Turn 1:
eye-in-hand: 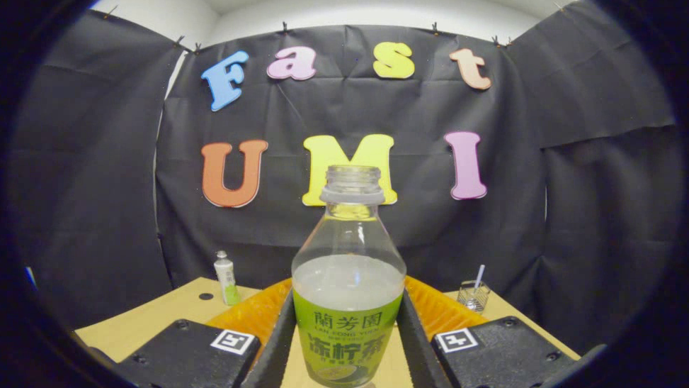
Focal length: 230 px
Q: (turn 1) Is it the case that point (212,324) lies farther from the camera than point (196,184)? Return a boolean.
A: false
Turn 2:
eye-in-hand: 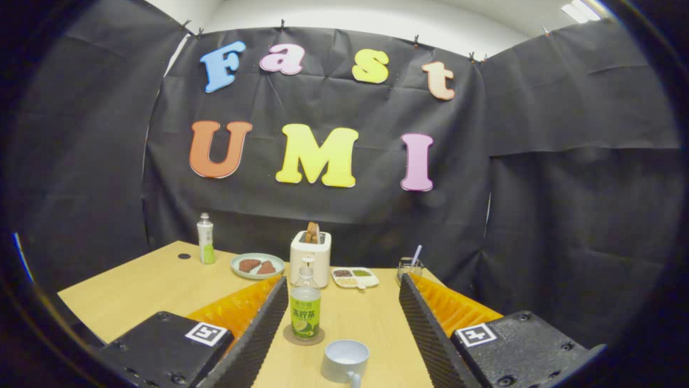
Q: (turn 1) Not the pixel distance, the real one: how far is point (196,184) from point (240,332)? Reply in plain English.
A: A string stretched from point (196,184) to point (240,332) would measure 95.5 centimeters.
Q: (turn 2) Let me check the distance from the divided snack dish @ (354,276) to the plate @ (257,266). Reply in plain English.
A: The segment joining the divided snack dish @ (354,276) and the plate @ (257,266) has a length of 35.6 centimeters.
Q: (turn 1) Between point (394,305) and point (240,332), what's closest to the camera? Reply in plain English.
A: Looking at point (394,305) and point (240,332), the camera sits closer to point (240,332).
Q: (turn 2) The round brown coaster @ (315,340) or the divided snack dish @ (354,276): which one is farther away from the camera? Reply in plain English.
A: Looking at the round brown coaster @ (315,340) and the divided snack dish @ (354,276), the one further back is the divided snack dish.
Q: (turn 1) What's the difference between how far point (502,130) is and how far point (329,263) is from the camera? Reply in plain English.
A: The depth of point (502,130) exceeds that of point (329,263) by 67.1 centimeters.
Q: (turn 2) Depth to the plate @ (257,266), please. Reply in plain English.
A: Seen from the camera, the plate @ (257,266) lies at a depth of 75.7 centimeters.
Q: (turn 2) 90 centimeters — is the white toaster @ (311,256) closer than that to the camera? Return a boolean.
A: true
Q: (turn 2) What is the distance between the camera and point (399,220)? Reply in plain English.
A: From where the picture was taken, point (399,220) is about 99.9 centimeters away.
